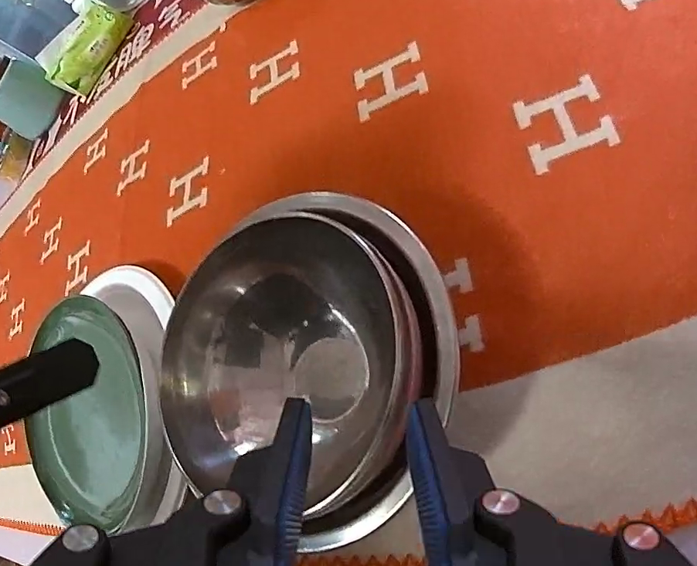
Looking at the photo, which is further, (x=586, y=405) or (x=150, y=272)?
(x=150, y=272)

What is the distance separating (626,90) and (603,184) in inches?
2.16

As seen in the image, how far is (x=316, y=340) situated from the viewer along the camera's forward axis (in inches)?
8.14

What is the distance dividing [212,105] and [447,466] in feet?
1.161

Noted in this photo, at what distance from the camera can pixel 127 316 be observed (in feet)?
1.048

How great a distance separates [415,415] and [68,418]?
12.78 inches

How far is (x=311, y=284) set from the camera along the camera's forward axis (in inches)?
7.57

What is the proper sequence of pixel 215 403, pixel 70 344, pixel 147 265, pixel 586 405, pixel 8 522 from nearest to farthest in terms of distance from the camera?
pixel 70 344 → pixel 586 405 → pixel 215 403 → pixel 147 265 → pixel 8 522

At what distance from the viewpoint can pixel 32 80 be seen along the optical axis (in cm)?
56.7

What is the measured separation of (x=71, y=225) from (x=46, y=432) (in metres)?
0.236

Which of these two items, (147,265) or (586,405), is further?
(147,265)

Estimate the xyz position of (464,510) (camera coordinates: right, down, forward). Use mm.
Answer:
(21, 42, 77)

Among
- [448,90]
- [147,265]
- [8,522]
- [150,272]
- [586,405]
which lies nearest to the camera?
[586,405]

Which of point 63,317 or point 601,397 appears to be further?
point 63,317

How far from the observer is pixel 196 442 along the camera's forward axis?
0.188 metres

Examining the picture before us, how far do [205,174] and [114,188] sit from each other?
0.145 metres

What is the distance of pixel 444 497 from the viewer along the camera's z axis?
81mm

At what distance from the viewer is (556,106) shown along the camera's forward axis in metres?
0.206

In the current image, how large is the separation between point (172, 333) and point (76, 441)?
0.650ft

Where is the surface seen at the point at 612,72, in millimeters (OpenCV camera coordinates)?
(132, -107, 194)

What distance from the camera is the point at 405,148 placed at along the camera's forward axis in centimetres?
24.7

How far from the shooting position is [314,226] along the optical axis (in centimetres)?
17.9

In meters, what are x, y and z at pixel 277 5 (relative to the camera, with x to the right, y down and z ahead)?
(-0.063, -0.244, 0.361)
